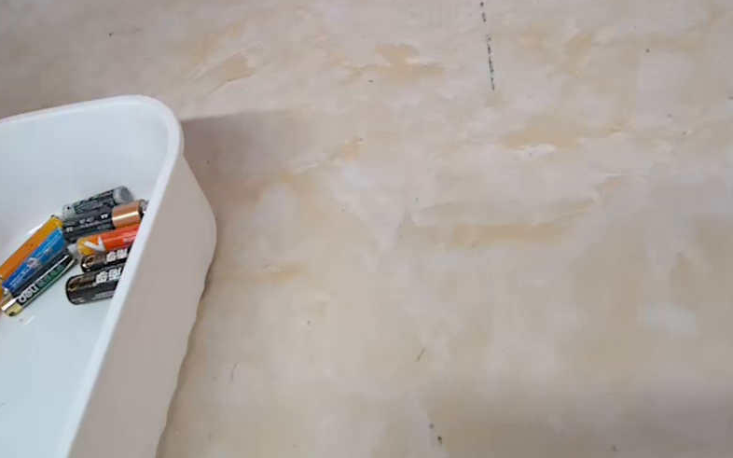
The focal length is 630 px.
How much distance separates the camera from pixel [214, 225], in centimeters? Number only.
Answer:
30.9
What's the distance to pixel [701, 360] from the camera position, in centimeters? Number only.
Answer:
22.7
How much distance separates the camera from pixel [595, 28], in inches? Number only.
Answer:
13.3
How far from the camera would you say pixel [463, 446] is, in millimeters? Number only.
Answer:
230
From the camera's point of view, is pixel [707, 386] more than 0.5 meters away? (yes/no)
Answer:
no
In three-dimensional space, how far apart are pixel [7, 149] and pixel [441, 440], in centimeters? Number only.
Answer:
26.6
